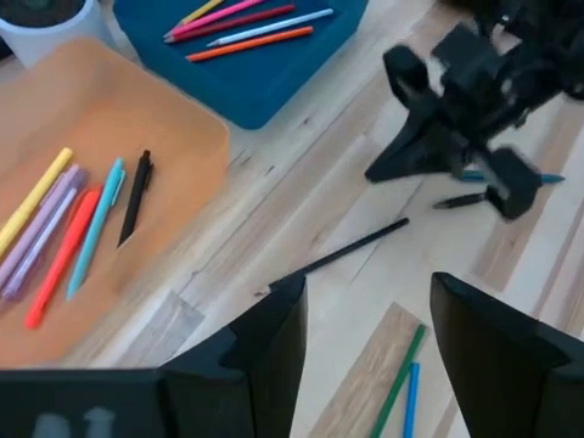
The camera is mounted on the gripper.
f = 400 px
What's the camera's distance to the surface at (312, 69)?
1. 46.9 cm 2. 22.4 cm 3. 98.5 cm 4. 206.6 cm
1. 46.9 cm

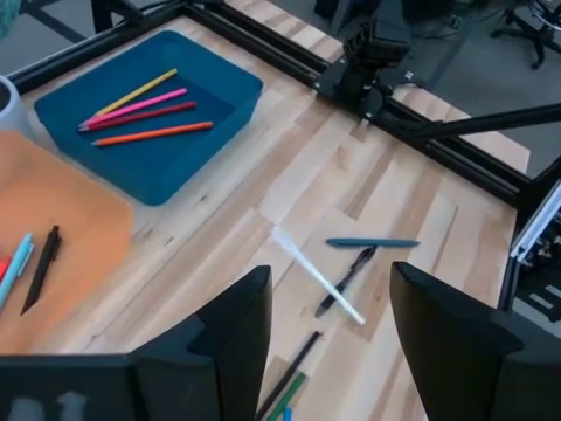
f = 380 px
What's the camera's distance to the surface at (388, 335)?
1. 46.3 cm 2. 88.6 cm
1. 46.3 cm

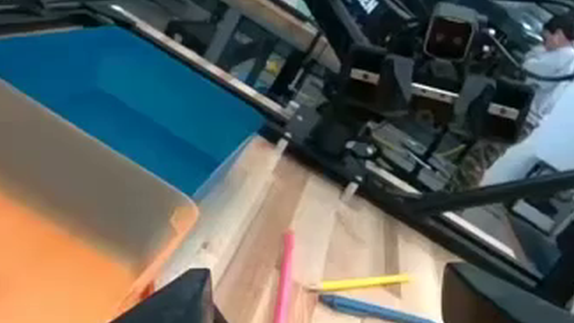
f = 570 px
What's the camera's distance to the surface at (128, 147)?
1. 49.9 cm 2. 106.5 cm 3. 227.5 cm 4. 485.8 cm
1. 49.9 cm

